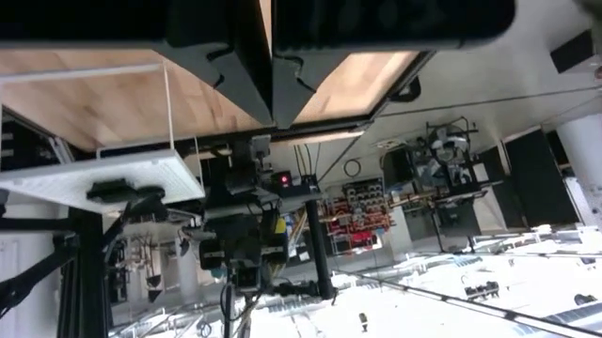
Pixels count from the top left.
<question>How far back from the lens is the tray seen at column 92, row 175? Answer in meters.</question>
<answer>0.42</answer>
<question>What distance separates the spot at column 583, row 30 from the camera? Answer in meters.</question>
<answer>2.19</answer>
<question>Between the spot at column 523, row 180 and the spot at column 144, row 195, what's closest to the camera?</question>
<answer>spot at column 144, row 195</answer>
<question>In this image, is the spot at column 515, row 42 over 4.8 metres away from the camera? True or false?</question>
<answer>False.</answer>
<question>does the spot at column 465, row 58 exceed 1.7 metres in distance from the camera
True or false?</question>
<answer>True.</answer>
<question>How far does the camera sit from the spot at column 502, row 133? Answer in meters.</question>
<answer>4.10</answer>
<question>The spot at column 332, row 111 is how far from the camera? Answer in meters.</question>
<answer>0.63</answer>
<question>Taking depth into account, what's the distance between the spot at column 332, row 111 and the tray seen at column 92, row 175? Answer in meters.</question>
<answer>0.44</answer>
